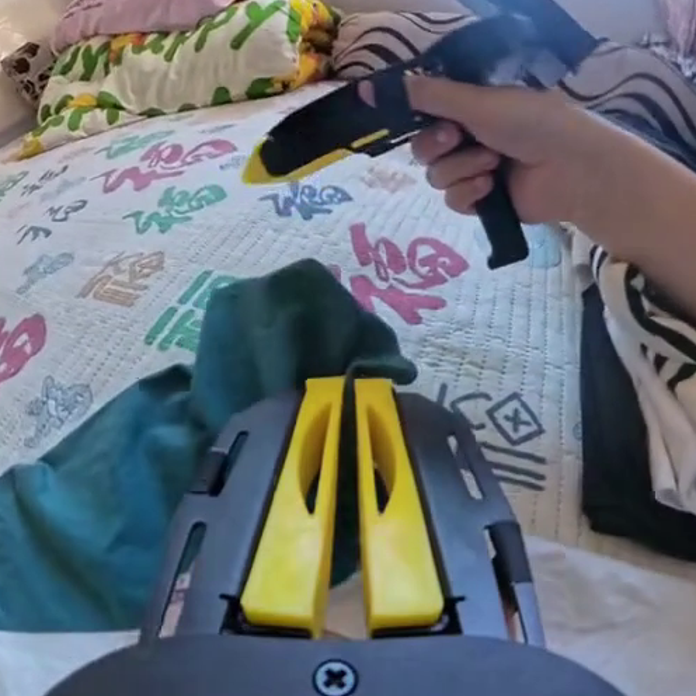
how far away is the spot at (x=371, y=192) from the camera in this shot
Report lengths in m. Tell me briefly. The camera is 0.438 m from the spot at (x=371, y=192).
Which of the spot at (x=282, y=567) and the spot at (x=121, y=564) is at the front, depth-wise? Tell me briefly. The nearer one is the spot at (x=282, y=567).
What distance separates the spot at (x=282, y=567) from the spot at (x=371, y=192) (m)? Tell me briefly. Around 0.435 m.
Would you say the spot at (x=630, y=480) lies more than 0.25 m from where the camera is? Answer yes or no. No.
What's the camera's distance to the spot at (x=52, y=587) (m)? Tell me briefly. Looks like 0.157 m.
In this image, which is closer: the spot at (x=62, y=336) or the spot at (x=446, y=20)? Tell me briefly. The spot at (x=62, y=336) is nearer the lens.
